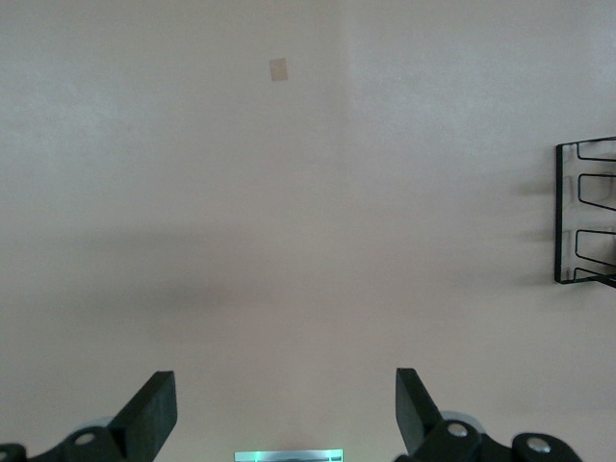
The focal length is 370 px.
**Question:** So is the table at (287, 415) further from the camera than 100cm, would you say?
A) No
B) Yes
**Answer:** A) No

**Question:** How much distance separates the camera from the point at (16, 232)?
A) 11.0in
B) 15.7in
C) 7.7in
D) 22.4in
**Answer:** D) 22.4in

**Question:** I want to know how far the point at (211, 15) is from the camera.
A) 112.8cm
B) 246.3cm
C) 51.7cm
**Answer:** C) 51.7cm

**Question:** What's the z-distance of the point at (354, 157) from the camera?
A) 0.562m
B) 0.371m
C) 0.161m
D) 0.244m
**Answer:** A) 0.562m

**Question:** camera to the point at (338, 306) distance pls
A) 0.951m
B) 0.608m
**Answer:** B) 0.608m

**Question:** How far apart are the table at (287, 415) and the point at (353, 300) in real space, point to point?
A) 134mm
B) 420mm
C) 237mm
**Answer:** C) 237mm

